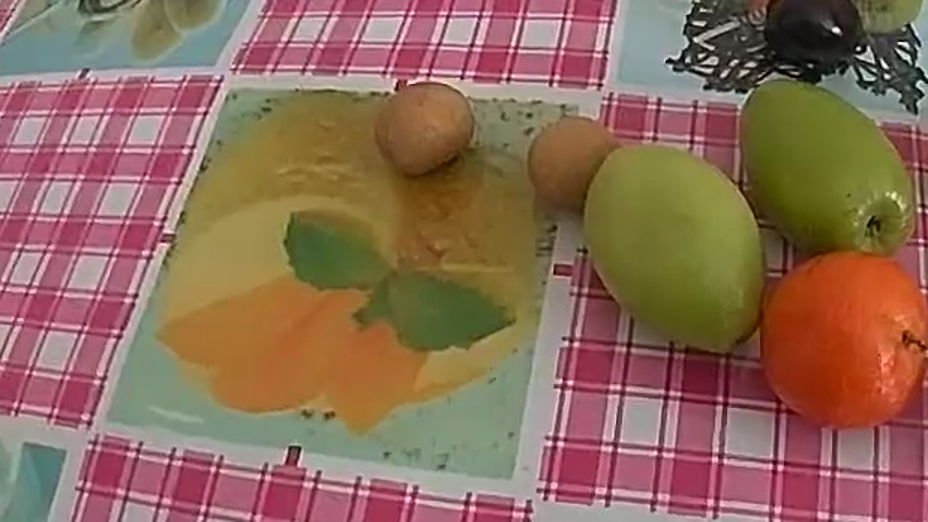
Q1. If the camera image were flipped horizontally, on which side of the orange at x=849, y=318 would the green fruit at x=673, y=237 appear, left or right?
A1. Right

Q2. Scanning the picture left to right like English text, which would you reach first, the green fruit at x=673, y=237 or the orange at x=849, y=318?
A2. The green fruit

